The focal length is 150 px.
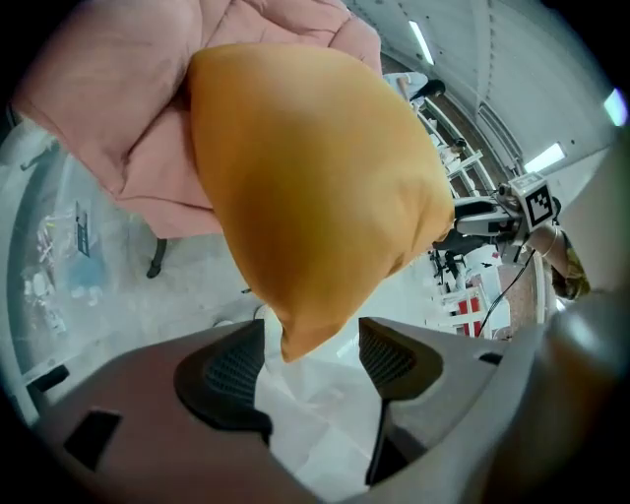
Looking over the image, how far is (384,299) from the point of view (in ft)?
3.536

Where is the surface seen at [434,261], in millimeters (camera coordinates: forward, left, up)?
(2470, -2417, -235)

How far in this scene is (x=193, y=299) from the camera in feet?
1.343

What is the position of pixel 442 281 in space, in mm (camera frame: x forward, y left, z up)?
(2308, -2502, -610)

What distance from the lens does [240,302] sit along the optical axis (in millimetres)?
502

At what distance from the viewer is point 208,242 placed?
49.2cm

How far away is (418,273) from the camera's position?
5.720 ft

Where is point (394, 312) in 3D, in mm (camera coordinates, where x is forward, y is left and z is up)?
(1115, -690, -536)

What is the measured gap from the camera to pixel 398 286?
1.263m

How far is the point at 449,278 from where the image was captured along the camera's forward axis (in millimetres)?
2552

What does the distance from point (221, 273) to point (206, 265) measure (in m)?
0.064

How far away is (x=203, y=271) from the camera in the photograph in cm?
45.5

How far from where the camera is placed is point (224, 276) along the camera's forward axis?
0.496m

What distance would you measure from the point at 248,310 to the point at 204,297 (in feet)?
0.543

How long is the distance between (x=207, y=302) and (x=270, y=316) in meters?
0.239
